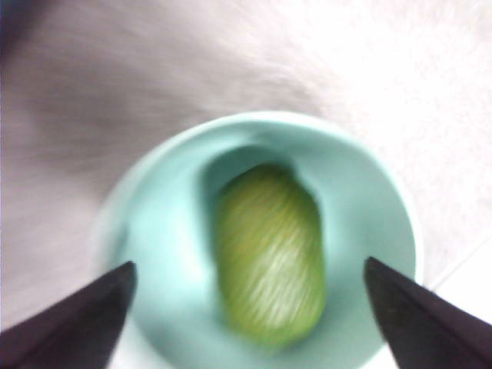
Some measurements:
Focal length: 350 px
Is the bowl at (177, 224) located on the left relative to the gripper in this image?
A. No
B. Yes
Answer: B
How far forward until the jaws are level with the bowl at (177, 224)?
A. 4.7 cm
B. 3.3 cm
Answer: A
